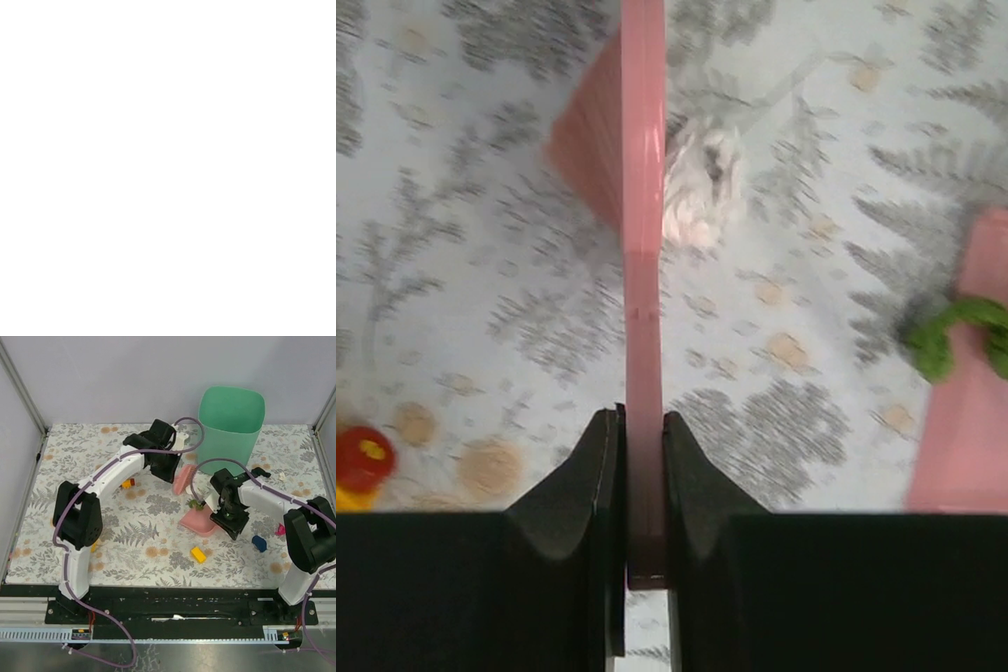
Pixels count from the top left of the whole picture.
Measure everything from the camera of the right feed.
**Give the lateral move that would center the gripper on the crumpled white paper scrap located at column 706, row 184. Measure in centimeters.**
Right 2 cm.

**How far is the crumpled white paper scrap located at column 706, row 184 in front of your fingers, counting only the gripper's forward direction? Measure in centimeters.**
11 cm.

